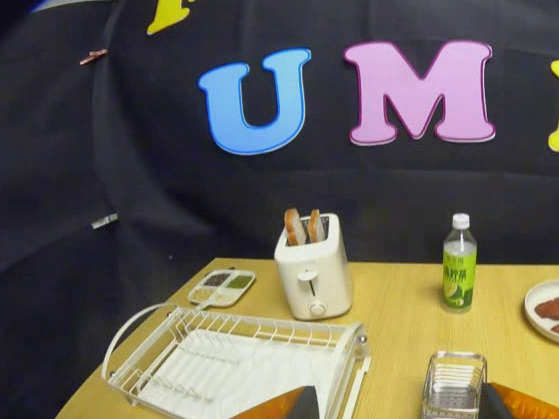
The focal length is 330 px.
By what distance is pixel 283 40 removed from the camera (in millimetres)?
754

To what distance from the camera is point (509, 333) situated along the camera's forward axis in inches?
15.77

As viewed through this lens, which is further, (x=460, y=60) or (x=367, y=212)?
(x=367, y=212)

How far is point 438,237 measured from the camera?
76.3 centimetres

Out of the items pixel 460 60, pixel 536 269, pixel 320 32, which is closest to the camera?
pixel 536 269

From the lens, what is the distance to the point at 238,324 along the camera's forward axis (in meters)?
0.63

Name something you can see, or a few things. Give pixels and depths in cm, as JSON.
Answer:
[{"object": "light wooden table", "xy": [392, 328], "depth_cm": 51.2}]

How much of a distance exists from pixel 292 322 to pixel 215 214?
0.60m

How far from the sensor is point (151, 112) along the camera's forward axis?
0.98 meters

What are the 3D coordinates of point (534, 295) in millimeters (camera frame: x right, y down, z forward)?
(462, 174, 449)

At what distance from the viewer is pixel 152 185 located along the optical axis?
3.527 ft

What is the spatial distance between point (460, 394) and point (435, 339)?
15.6cm

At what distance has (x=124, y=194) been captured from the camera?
1070 mm

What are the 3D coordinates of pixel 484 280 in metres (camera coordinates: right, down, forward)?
(0.426, 0.166, 0.575)

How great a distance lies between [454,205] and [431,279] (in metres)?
0.23

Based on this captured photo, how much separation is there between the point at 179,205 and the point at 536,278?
1.05 m

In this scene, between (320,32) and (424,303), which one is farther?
(320,32)

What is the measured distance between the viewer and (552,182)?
59.7 cm
